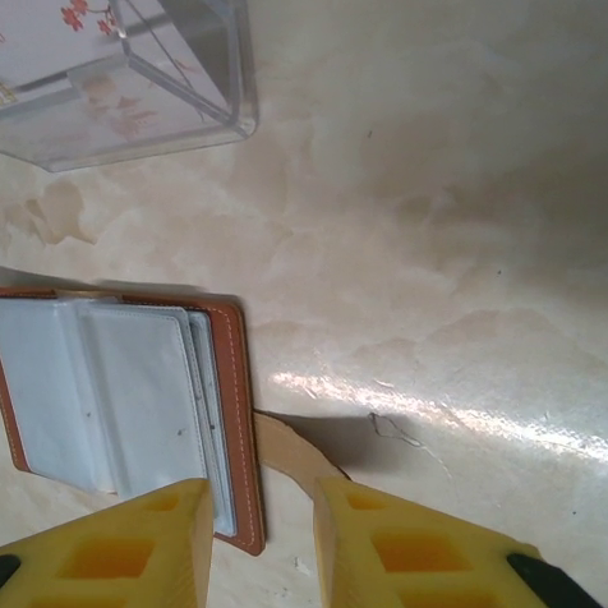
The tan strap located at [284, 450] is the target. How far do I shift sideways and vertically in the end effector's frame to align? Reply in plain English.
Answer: To center the tan strap located at [284, 450] on the tool axis, the gripper moves 0.3 inches to the right and 2.0 inches down.
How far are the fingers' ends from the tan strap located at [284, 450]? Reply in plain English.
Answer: The gap from the gripper tips to the tan strap located at [284, 450] is around 3.5 inches.
